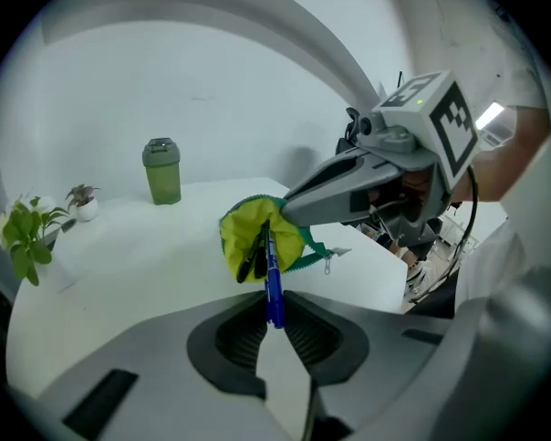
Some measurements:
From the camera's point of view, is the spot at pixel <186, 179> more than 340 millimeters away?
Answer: yep
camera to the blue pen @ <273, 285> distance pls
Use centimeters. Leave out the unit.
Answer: 10.5
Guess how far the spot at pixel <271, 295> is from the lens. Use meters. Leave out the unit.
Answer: 0.102
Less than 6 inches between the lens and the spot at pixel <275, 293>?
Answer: yep
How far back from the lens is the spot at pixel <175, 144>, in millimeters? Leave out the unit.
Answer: 255
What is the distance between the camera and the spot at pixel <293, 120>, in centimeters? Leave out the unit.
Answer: 62.2
